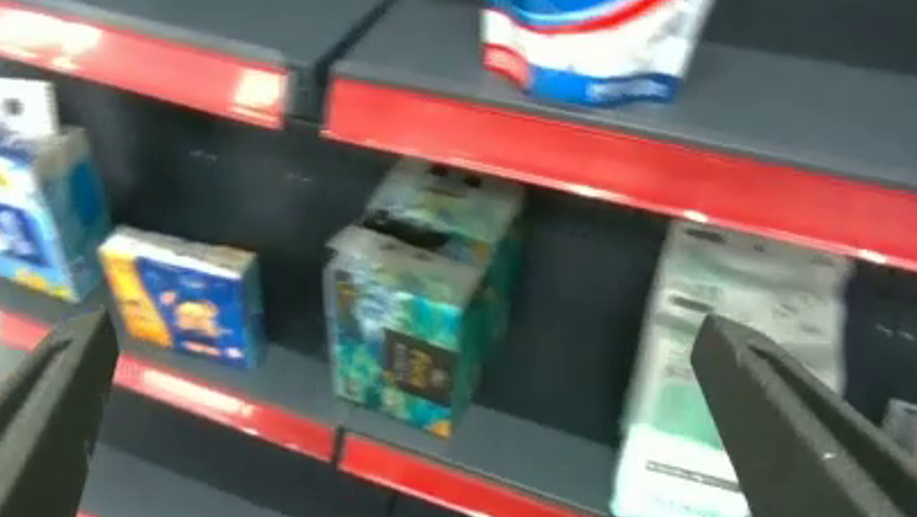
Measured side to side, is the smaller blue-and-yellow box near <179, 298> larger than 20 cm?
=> No.
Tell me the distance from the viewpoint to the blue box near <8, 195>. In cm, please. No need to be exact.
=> Approx. 80 cm.
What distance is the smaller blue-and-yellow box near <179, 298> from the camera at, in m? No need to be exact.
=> Approx. 0.77 m.
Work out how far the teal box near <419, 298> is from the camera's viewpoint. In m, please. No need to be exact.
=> Approx. 0.64 m.
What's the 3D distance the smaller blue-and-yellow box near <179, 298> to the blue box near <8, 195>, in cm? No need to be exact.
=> Approx. 23 cm.
